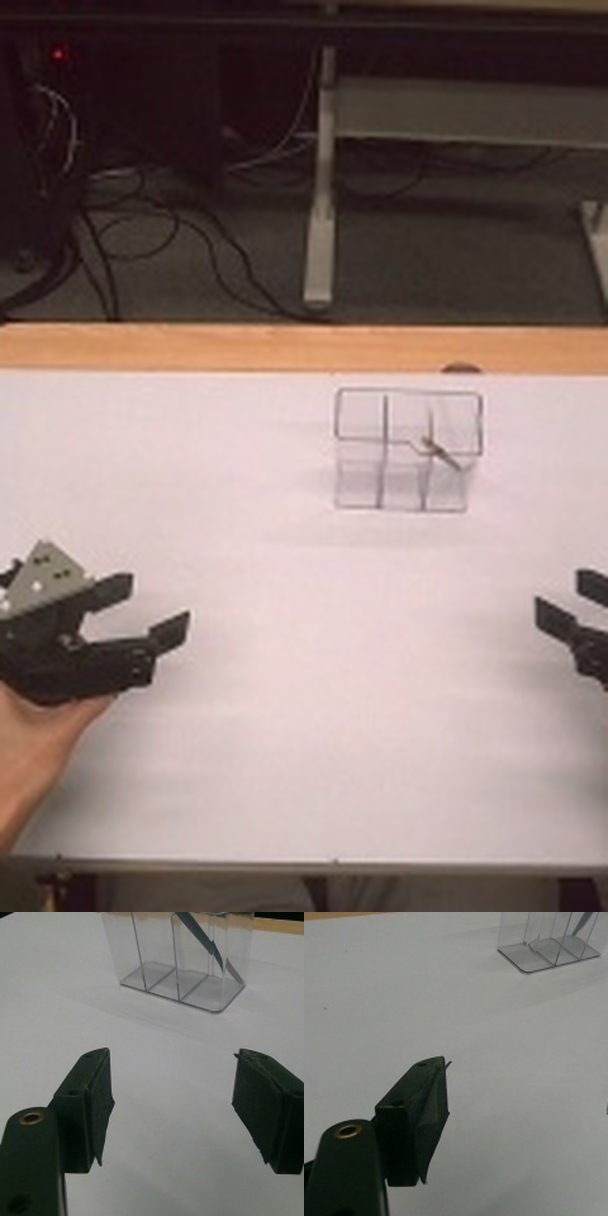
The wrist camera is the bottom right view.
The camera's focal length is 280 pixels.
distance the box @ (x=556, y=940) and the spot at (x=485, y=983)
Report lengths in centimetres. About 8.7 cm.
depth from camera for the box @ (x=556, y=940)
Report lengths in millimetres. About 271 mm.
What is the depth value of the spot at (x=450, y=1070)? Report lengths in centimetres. About 20.2 cm.
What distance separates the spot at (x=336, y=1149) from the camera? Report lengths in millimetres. About 67 mm.
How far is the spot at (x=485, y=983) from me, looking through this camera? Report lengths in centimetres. About 27.5 cm.
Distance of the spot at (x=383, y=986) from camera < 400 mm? Yes.
